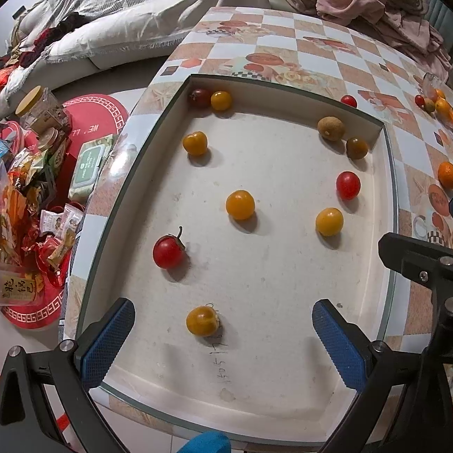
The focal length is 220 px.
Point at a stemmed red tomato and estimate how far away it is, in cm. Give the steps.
Location: (168, 252)
Edges: (166, 234), (171, 269)
Apparent size = √((171 - 166)² + (269 - 234)²) = 35 px
Actual size ≈ 2.4 cm
Depth = focal length × actual size / apparent size = 220 × 2.4 / 35 = 15.1 cm
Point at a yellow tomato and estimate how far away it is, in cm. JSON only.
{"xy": [202, 321], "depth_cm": 12.9}
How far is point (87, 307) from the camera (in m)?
0.129
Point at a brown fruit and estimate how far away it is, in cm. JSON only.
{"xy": [331, 128], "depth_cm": 16.1}
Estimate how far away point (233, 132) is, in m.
0.187
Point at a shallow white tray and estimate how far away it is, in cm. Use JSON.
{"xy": [384, 195], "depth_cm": 14.6}
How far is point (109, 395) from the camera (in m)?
0.134
